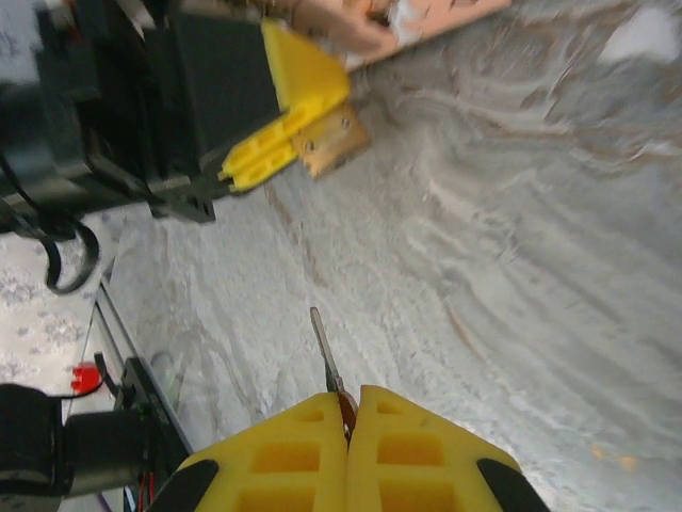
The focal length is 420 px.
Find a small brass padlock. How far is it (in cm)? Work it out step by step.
Location: (338, 145)
Edge pixels: (301, 159), (360, 120)
Apparent size = √((360 − 301)² + (159 − 120)²) = 71 px
Real size ≈ 3.0 cm
Depth = focal length × real size ÷ apparent size = 420 × 3.0 ÷ 71 = 17.7 cm
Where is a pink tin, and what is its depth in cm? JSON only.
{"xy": [410, 19], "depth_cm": 16.9}
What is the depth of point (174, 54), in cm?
15.4
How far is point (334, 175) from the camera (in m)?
0.232
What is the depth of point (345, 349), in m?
0.207
